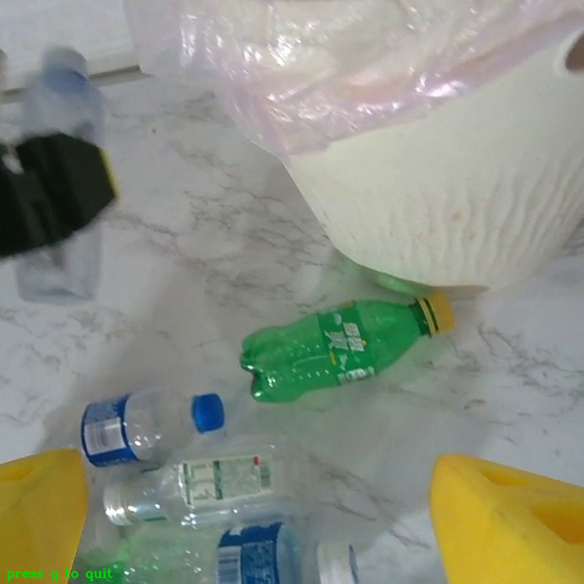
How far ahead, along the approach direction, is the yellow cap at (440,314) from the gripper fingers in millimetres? 252 millimetres
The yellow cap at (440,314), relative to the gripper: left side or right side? Right
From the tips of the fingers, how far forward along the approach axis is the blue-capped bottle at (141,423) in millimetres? 242 millimetres
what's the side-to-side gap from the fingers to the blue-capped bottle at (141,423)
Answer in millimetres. Left: 94 millimetres
